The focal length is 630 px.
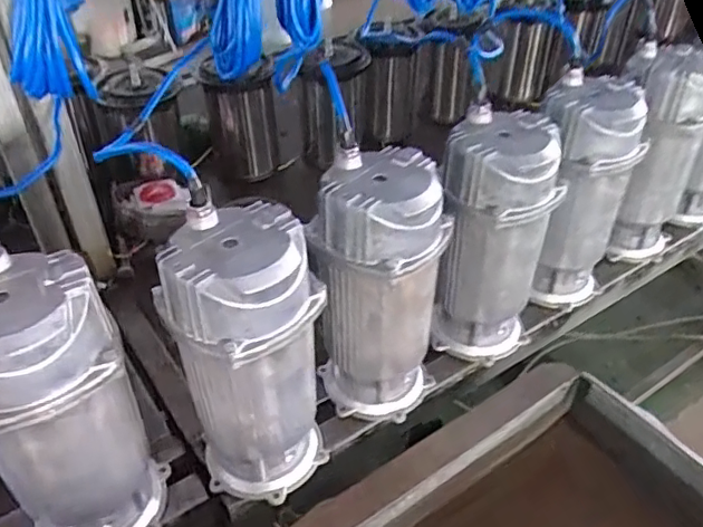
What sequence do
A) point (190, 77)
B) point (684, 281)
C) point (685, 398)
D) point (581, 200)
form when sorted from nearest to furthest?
point (581, 200) → point (190, 77) → point (685, 398) → point (684, 281)

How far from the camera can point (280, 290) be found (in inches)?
20.05

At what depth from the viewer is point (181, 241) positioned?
0.53 meters

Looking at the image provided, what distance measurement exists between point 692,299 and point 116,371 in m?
2.20

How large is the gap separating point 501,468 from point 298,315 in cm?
44.9

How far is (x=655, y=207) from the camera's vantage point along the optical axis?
3.014 feet

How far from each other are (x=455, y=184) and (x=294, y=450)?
1.097ft

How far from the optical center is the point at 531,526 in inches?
31.44

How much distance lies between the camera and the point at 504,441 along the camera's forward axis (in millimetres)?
764

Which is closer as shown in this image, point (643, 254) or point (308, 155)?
point (643, 254)

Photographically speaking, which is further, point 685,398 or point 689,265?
point 689,265

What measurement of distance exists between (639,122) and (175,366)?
0.65 meters

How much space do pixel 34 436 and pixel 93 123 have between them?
727 mm

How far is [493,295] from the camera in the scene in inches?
29.48

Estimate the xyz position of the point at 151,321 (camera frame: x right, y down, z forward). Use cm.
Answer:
(-28.4, 8.1, 89.0)

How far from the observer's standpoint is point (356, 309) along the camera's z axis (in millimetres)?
657

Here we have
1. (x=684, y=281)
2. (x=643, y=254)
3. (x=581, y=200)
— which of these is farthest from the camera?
(x=684, y=281)

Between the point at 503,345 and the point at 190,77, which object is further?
the point at 190,77

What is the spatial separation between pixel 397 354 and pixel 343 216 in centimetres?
18.5

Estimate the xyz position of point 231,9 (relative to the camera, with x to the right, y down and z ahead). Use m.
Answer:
(-0.148, -0.313, 0.774)

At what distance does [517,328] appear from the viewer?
83.5 cm

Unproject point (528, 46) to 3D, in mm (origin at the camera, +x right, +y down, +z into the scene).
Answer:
(384, -472, 1365)

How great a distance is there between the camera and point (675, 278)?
2186mm
